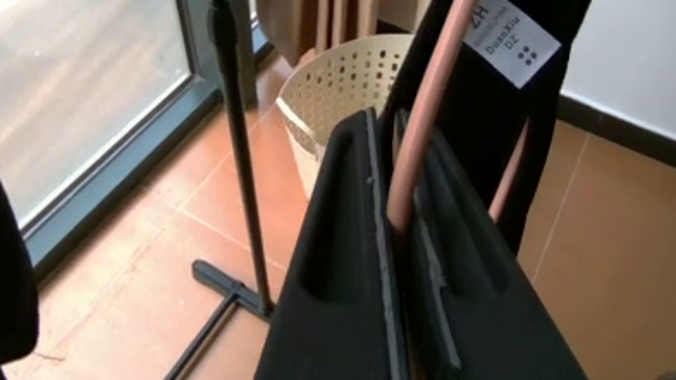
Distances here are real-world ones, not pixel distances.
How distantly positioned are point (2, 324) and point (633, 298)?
1.186 metres

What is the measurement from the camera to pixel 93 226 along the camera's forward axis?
4.367 ft

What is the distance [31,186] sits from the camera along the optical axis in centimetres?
128.3

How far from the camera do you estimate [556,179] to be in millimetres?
1386

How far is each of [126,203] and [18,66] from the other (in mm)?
391

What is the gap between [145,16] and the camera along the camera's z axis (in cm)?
135.3

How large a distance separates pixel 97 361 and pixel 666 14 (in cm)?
139.8

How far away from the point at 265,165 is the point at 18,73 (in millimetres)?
594

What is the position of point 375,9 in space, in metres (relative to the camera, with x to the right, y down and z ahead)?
(0.096, -0.469, 1.425)

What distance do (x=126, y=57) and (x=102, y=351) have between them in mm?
688

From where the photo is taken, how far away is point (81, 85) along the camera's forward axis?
1291mm

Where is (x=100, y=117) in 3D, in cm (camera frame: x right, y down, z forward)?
(-59.1, -18.2, 139.2)

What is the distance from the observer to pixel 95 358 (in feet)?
3.834

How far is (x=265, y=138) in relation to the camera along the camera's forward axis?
1.508 metres

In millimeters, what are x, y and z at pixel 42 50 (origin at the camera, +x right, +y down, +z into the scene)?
(-617, -292, 1154)

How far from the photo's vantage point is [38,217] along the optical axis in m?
1.300

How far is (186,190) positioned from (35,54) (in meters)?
0.448

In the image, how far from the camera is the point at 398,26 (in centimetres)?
154.6
